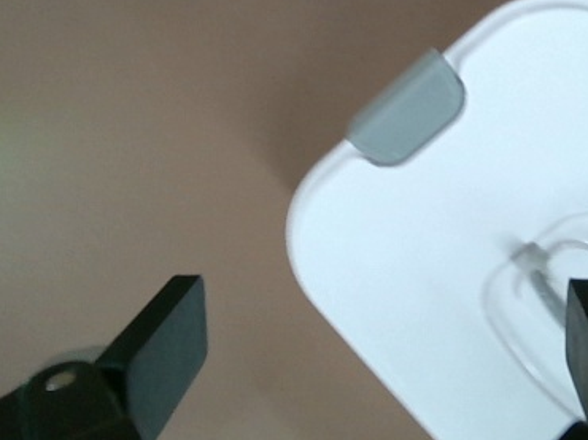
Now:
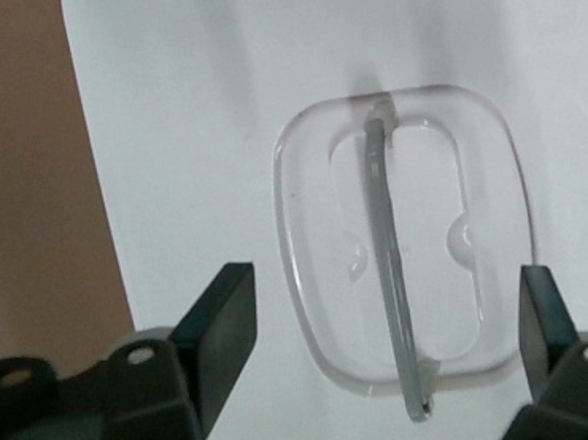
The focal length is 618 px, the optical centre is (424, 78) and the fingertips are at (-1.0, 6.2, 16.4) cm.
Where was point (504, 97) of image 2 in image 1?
out of view
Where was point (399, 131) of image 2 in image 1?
[551, 261]
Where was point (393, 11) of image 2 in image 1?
[503, 195]
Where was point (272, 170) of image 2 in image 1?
[487, 325]
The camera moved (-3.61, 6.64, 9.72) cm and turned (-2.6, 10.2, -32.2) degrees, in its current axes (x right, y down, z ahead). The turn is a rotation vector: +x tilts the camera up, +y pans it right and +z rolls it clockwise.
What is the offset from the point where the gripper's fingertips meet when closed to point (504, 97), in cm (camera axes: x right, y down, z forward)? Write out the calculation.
In image 1: out of view, so can't triangulate
Depth by eye: about 22.4 cm
Right of the camera = (x - centre x) * depth / focal length = (504 - 424) * 22.4 / 618 = 2.9 cm
Down from the camera = (y - centre y) * depth / focal length = (97 - 78) * 22.4 / 618 = 0.7 cm
From the fingertips = (right, down, depth) - fingertips = (2.9, 0.7, 22.4) - (-1.0, 6.2, 16.4) = (3.9, -5.5, 6.0) cm
Is that point where the fingertips would close? no
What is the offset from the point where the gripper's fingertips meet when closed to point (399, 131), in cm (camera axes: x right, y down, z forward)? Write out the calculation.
In image 1: (551, 261)
Lens distortion: small
With the camera's turn undone = (551, 261) rotated by (2.6, -10.2, 32.2) degrees = (337, 240)
Parallax in y = 240 - 131 = 109 px
Pixels from centre = 240 - 78 = 162 px
Depth = (focal length * move down - pixels from centre * move ahead) / parallax = (618 * 6.64 - 162 * 9.72) / 109 = (4103.52 - 1574.64) / 109 = 2528.88 / 109 = 23.2 cm
Right of the camera = (x - centre x) * depth / focal length = (399 - 424) * 23.2 / 618 = -0.9 cm
Down from the camera = (y - centre y) * depth / focal length = (131 - 78) * 23.2 / 618 = 2.0 cm
From the fingertips = (right, down, depth) - fingertips = (-0.9, 2.0, 23.2) - (-1.0, 6.2, 16.4) = (0.1, -4.2, 6.8) cm
Is that point where the fingertips would close? no
